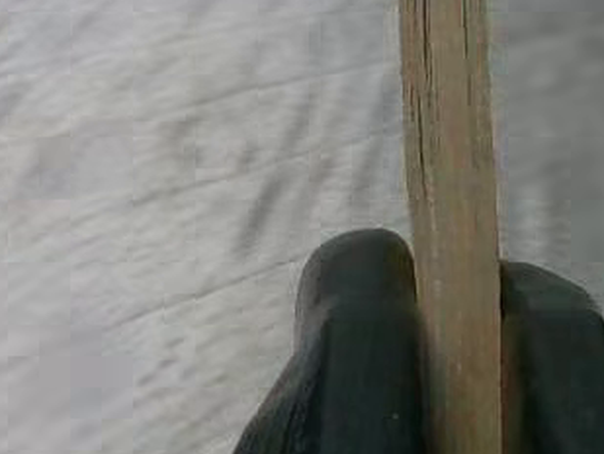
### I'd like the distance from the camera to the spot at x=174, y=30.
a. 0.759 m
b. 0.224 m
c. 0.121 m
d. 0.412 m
a. 0.759 m

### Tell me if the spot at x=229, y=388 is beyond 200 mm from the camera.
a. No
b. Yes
b. Yes

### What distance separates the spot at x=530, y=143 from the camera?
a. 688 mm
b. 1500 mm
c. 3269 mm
a. 688 mm

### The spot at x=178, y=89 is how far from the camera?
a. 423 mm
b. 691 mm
b. 691 mm

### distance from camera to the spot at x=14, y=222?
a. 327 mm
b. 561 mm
b. 561 mm

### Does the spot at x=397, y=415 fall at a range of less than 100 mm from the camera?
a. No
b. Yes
b. Yes

